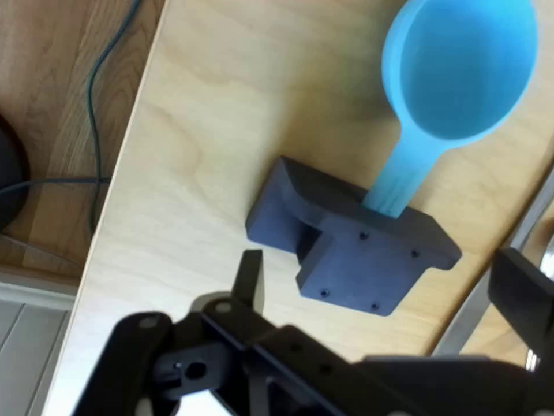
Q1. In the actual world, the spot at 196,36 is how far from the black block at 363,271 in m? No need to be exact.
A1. 0.12

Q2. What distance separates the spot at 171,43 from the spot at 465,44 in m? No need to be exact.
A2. 0.13

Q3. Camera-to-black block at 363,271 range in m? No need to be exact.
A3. 0.19

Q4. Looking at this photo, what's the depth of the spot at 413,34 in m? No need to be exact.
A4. 0.19

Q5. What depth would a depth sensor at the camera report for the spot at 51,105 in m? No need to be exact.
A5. 0.89

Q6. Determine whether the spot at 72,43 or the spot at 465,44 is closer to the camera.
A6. spot at 465,44

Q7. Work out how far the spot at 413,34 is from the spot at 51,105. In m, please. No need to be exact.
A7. 0.88

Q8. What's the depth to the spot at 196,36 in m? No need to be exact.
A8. 0.18

